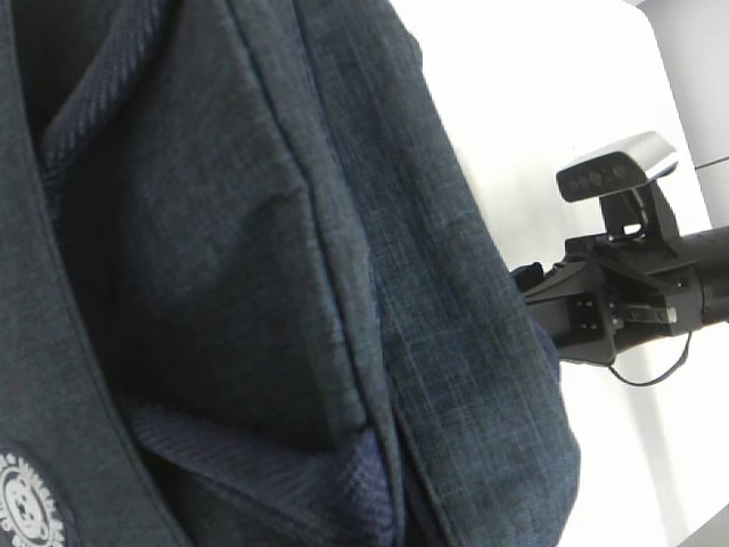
Question: How far does the spot at pixel [598, 424] lie from the point of view of this shot?
A: 2068 millimetres B: 529 millimetres C: 4089 millimetres D: 1046 millimetres
Answer: B

Question: Estimate how far from the lens the spot at pixel [468, 42] is.
A: 308 millimetres B: 550 millimetres C: 173 millimetres
Answer: B

Question: So how far away from us is the spot at pixel [508, 137] in this picture?
A: 553 millimetres B: 314 millimetres C: 972 millimetres D: 179 millimetres
Answer: A

Question: What's the z-distance of the spot at pixel [461, 106] from the camera?
A: 2451 millimetres B: 5311 millimetres C: 522 millimetres D: 1131 millimetres
Answer: C

